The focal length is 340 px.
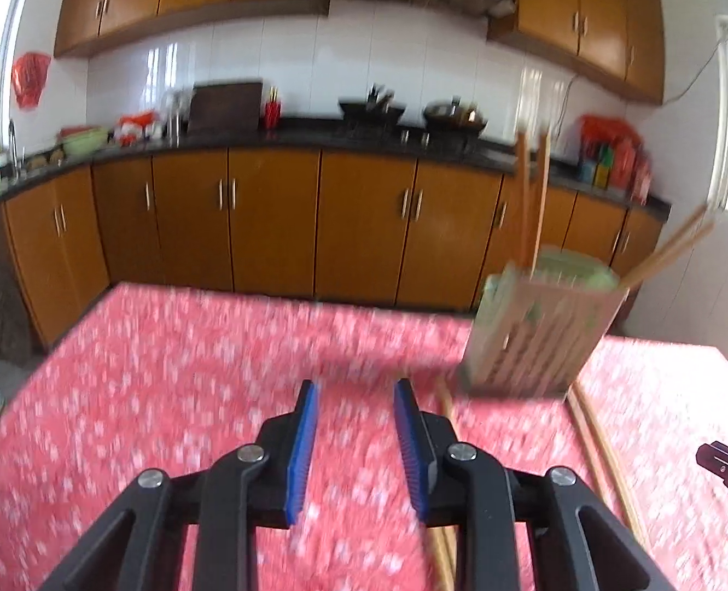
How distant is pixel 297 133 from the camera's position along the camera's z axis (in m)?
1.460

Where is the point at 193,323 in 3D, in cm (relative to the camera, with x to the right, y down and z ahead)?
(-20.7, 3.3, 37.2)

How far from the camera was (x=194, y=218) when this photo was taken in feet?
4.432

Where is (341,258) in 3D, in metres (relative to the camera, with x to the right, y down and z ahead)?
(-0.102, -0.163, 1.490)

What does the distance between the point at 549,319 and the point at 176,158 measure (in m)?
1.484

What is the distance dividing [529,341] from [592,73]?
6.889 feet

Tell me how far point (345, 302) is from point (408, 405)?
1508mm

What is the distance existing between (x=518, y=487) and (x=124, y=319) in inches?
17.97

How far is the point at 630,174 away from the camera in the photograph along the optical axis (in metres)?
1.418

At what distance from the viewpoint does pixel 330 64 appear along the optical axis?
152.5 cm

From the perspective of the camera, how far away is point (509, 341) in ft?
0.917

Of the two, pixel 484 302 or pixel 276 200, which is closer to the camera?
pixel 484 302

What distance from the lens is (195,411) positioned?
0.264 metres

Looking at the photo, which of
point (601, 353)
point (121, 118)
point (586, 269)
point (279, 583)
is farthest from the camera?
point (121, 118)

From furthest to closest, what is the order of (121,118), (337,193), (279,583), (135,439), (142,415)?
(121,118), (337,193), (142,415), (135,439), (279,583)

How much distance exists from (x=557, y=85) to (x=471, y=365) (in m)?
2.156

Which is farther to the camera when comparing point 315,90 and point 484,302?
point 315,90

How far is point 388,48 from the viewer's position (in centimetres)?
148.7

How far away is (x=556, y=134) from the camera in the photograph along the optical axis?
1.698 m

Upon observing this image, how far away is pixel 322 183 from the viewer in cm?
131.2

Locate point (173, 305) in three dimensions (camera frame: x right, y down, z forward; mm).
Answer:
(-254, 11, 397)

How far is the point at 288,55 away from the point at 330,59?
23.7cm

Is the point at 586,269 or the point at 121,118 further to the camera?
the point at 121,118
